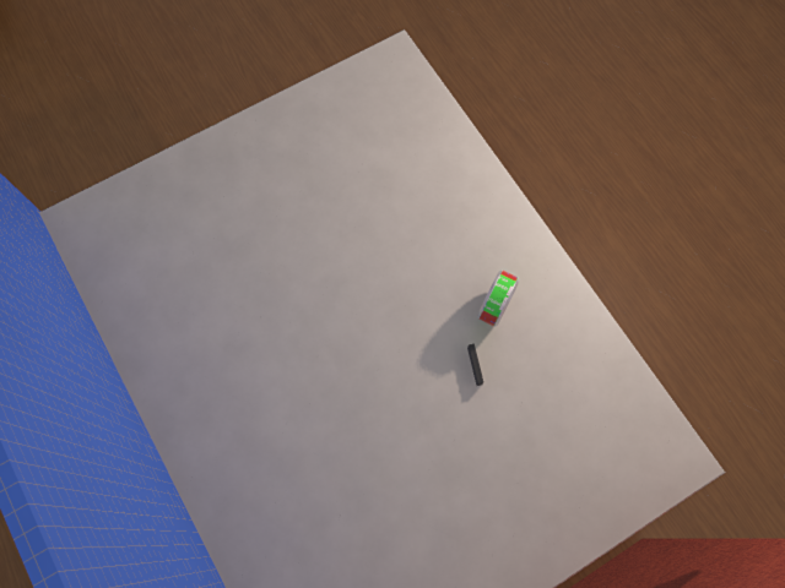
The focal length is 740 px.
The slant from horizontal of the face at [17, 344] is 90°.
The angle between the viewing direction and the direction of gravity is 18°.
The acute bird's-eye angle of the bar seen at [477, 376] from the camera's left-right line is 78°.
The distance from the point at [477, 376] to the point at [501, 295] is 5 inches.
